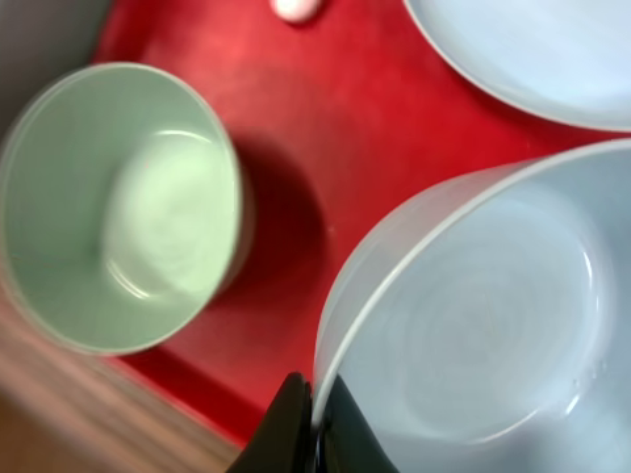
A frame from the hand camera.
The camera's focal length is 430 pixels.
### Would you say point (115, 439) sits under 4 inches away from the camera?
No

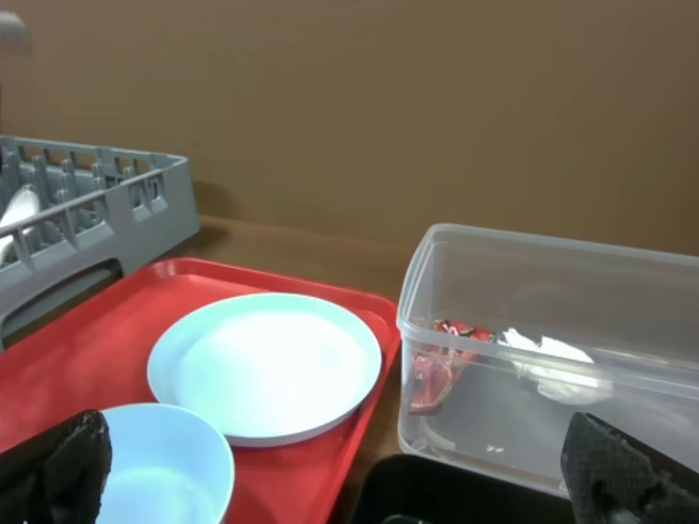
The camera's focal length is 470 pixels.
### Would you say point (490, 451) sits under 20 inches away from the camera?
Yes

